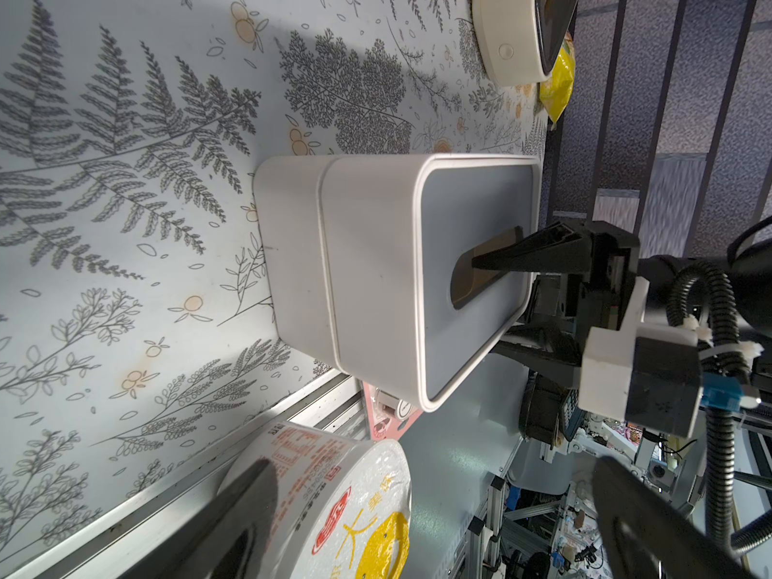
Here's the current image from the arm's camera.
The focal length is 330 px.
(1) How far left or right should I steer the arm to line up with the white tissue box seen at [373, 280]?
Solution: left: 27 mm
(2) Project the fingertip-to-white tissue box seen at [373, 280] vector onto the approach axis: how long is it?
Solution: roughly 77 mm
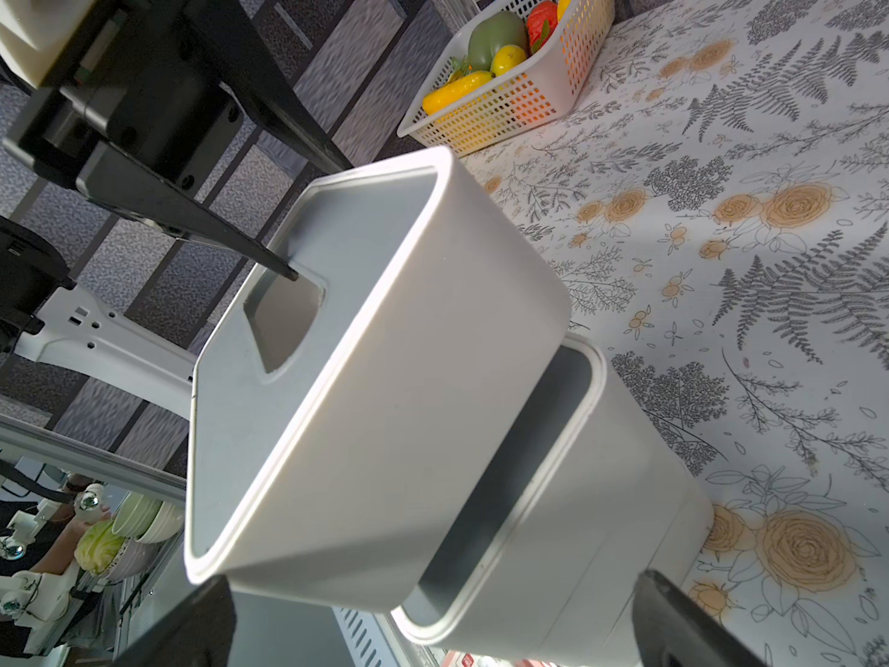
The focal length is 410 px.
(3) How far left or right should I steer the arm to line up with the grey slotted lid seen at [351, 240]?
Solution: left: 26 mm
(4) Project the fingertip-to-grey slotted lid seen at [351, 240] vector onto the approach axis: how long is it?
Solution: roughly 71 mm
